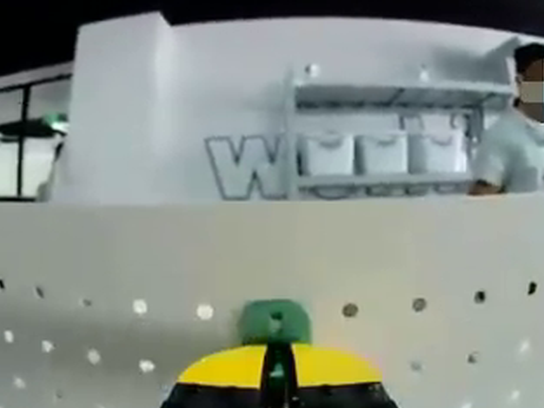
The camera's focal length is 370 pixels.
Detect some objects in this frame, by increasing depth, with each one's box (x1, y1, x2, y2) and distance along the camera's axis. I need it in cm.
white storage bin: [408, 130, 468, 174]; 200.9 cm
white storage bin: [299, 132, 355, 177]; 202.0 cm
white storage bin: [356, 132, 408, 175]; 203.5 cm

